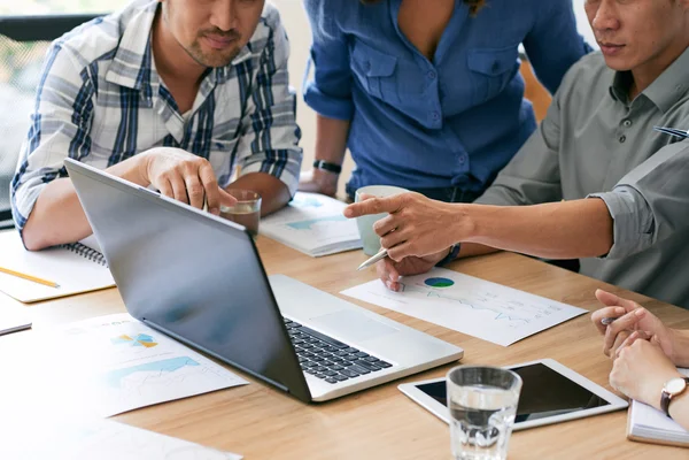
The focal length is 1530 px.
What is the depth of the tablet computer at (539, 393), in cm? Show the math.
Edge pixels: (398, 386), (627, 408)
True span ≈ 30.1 cm
Span in the image = √((627 − 398)² + (408 − 386)²) = 230 px
Depth = focal length × true span / span in the image = 1530 × 30.1 / 230 = 200.2 cm
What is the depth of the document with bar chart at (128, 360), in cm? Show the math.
Edge pixels: (36, 348), (246, 382)
True span ≈ 29.0 cm
Span in the image = √((246 − 36)² + (382 − 348)²) = 213 px
Depth = focal length × true span / span in the image = 1530 × 29.0 / 213 = 208.3 cm
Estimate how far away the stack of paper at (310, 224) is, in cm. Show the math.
Edge pixels: (276, 212), (360, 248)
True span ≈ 16.8 cm
Span in the image = √((360 − 276)² + (248 − 212)²) = 91 px
Depth = focal length × true span / span in the image = 1530 × 16.8 / 91 = 282.5 cm
